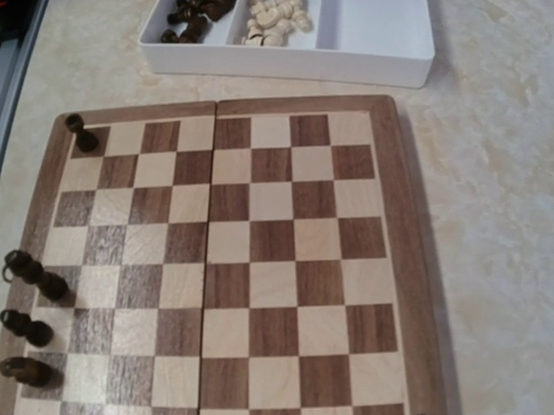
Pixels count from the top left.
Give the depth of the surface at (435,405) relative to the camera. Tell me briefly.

The estimated depth of the surface at (435,405) from the camera is 24.5 cm.

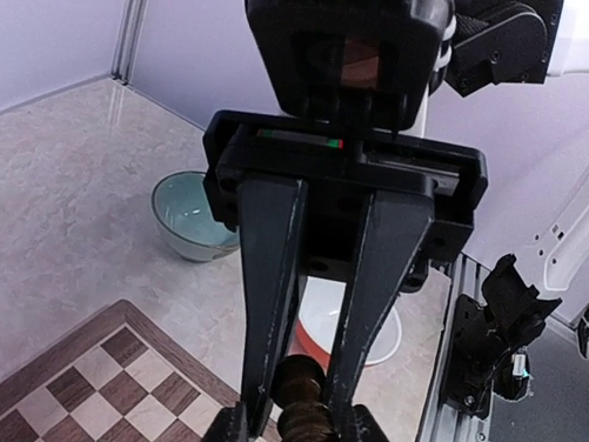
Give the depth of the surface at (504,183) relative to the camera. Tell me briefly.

The estimated depth of the surface at (504,183) from the camera is 59.8 cm.

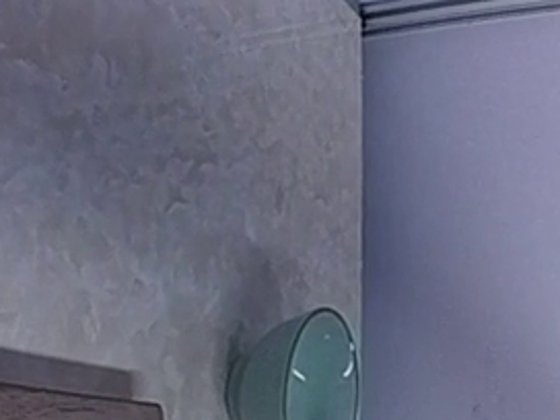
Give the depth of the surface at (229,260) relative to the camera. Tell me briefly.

The estimated depth of the surface at (229,260) from the camera is 50.0 cm.

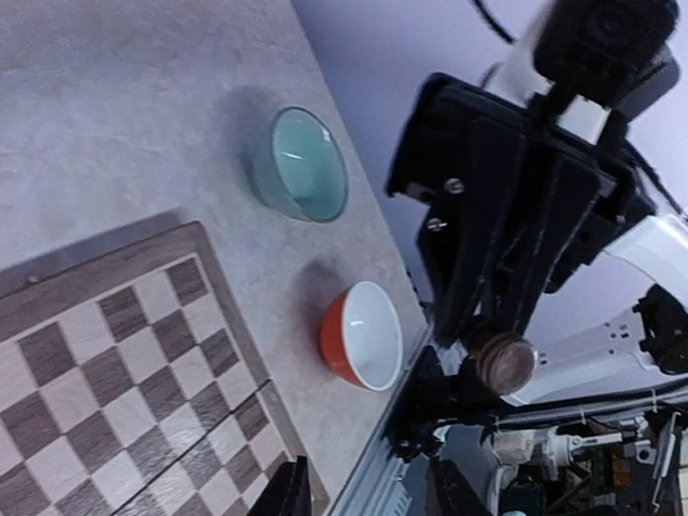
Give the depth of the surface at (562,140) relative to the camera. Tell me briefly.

The estimated depth of the surface at (562,140) from the camera is 14.8 cm.

